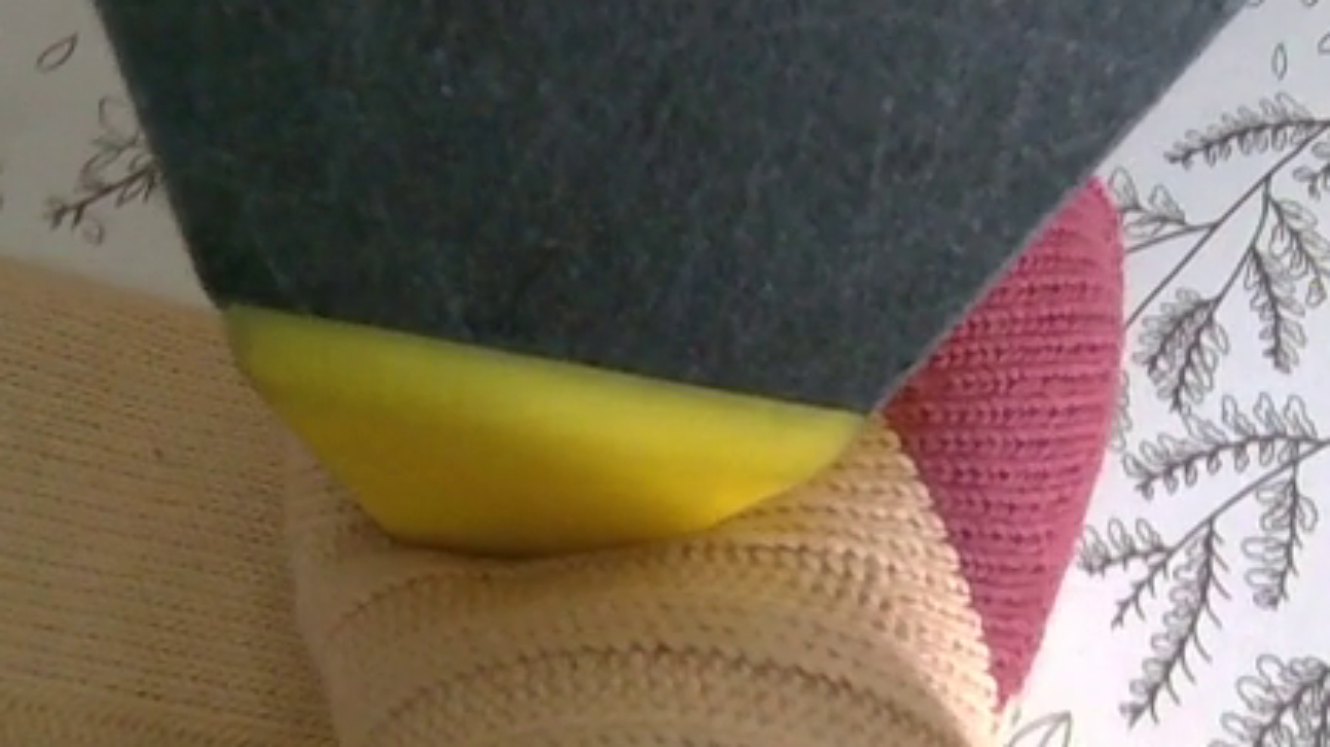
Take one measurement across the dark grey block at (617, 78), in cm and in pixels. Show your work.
Physical size ≈ 4.7 cm
Endpoints: (124, 78), (1174, 78)
Size in pixels = 1174 − 124 = 1050 px
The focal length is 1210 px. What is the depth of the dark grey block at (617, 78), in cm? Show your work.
Depth = focal length × physical size ÷ size in pixels = 1210 × 4.7 ÷ 1050 = 5.4 cm
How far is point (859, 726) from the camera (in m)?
0.076
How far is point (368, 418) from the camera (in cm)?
6.5
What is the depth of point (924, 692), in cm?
8.0
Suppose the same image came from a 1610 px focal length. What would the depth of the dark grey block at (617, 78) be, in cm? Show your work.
Depth = focal length × physical size ÷ size in pixels = 1610 × 4.7 ÷ 1050 = 7.2 cm
